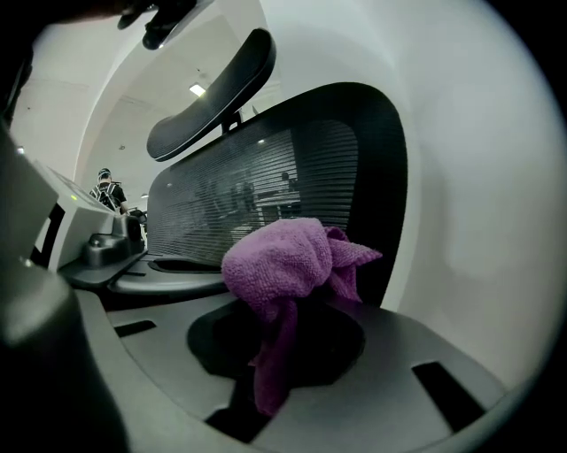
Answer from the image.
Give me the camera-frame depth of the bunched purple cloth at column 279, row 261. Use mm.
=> 79 mm from the camera.
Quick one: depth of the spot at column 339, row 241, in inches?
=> 3.7 in or so.
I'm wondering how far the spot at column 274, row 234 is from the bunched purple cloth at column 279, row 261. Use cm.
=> Straight line: 2.0 cm.
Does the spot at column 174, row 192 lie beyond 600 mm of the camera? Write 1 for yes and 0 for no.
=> 0
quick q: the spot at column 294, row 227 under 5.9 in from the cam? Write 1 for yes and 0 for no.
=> 1
